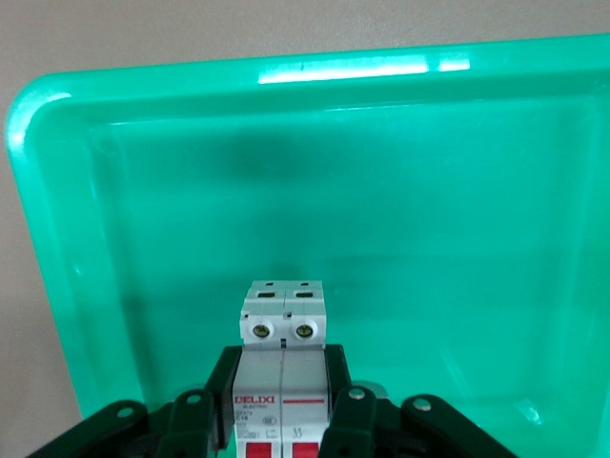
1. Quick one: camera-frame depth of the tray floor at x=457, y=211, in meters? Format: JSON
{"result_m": 0.215}
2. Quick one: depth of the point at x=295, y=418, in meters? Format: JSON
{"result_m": 0.136}
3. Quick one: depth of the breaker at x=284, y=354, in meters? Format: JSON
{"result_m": 0.152}
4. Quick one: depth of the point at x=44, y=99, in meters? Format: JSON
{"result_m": 0.177}
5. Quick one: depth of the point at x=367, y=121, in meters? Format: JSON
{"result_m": 0.202}
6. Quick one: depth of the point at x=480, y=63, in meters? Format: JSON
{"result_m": 0.170}
